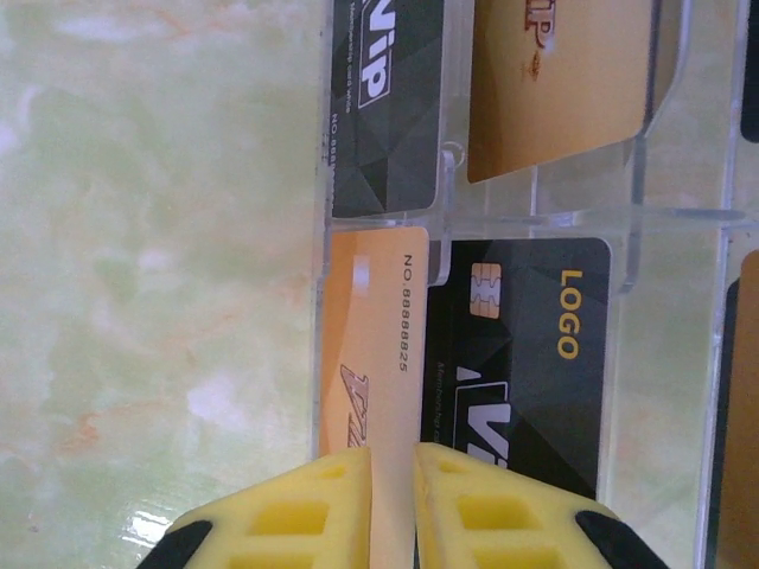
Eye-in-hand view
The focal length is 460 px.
Is the black VIP card at (515, 350) less than 7.3 centimeters away from the gripper tips or not? Return a boolean. True
How far does the orange-gold card at (375, 287) lie from the point of view of this shot? A rough figure will do. Approximately 10 centimeters
Determine the lateral and vertical displacement of the end effector required to align it with the orange-gold card at (375, 287) in the gripper frame. A rough figure will do. Left 0 centimeters; up 3 centimeters
